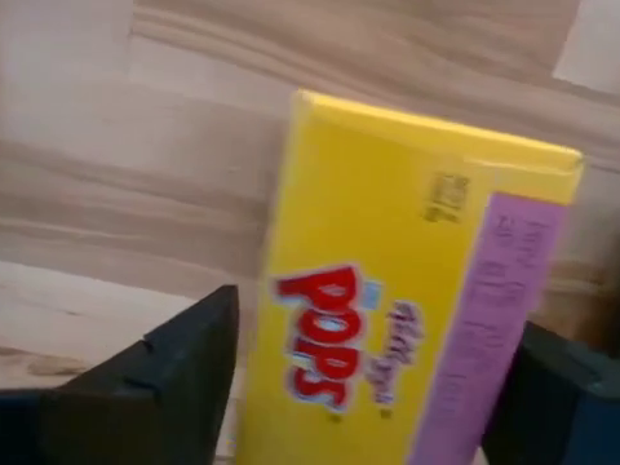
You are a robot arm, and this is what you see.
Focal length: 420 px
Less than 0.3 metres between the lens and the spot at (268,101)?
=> Yes.
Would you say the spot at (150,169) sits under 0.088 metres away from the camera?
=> No.
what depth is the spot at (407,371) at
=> 0.069 metres.
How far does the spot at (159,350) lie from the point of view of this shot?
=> 0.070 metres.
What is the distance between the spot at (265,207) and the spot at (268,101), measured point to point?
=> 0.045 metres.
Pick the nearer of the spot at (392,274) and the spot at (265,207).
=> The spot at (392,274).
